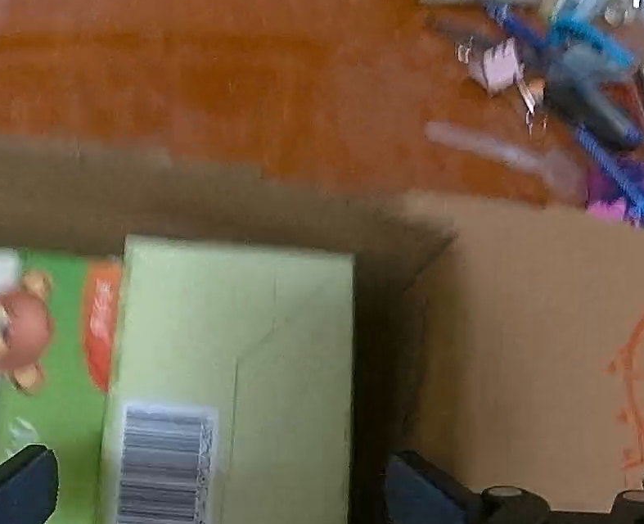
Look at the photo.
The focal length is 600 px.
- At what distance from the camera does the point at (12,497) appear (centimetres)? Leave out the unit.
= 9.8
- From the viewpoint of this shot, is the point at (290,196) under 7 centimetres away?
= no
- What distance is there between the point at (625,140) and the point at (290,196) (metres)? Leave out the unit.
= 0.264
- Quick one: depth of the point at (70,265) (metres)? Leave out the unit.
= 0.196
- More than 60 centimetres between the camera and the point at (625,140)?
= no
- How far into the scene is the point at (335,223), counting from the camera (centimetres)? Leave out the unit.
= 17.9
